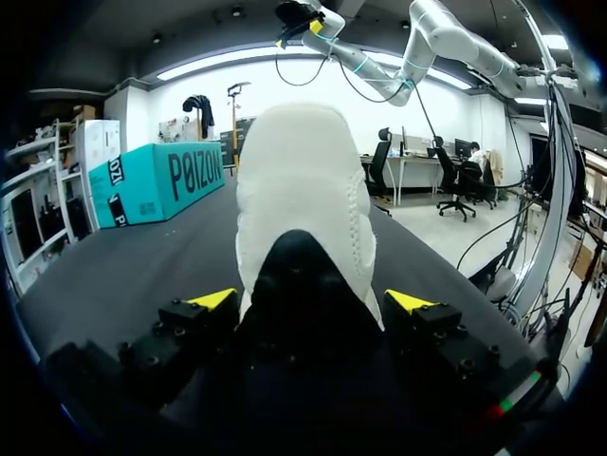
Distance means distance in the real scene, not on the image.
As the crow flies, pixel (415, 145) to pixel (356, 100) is 4.6 feet.
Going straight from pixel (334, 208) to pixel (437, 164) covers 13.4 feet.
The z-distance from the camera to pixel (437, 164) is 10.3 feet.
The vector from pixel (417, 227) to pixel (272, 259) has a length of 7.7 feet.
